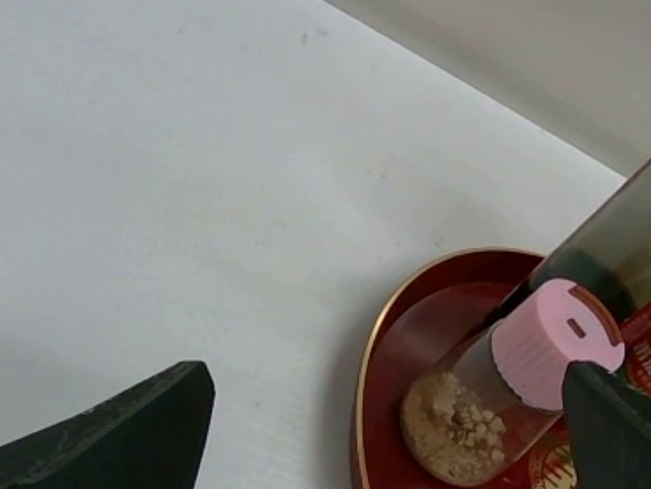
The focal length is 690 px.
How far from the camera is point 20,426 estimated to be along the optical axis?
0.894 feet

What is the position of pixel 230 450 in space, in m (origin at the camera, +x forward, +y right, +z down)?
(0.299, -0.041, 0.089)

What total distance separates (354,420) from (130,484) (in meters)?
0.207

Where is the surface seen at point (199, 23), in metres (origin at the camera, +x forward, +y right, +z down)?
(0.482, -0.082, -0.145)

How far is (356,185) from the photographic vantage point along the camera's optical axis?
449 mm

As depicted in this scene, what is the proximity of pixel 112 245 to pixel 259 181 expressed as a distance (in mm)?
101

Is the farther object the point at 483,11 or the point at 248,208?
the point at 483,11

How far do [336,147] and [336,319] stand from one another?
0.454ft

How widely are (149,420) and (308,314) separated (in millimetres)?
249

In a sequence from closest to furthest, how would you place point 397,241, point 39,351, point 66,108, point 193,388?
point 193,388
point 39,351
point 66,108
point 397,241

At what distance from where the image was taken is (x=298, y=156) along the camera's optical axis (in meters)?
0.441

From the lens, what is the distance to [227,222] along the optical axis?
0.382 metres

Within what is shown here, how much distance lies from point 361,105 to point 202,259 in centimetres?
20.3

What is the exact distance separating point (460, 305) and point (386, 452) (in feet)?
0.394

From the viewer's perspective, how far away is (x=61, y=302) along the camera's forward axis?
0.312m

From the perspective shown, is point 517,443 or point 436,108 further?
point 436,108

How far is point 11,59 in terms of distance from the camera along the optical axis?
0.391m

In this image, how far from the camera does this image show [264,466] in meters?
0.301

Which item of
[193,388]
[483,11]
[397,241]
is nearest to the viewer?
[193,388]

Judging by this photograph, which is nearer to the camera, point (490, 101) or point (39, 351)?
point (39, 351)

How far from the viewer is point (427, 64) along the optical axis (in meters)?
0.587

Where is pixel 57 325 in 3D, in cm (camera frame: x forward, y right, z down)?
(30.5, -11.3, 3.5)

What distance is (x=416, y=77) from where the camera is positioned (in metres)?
0.565
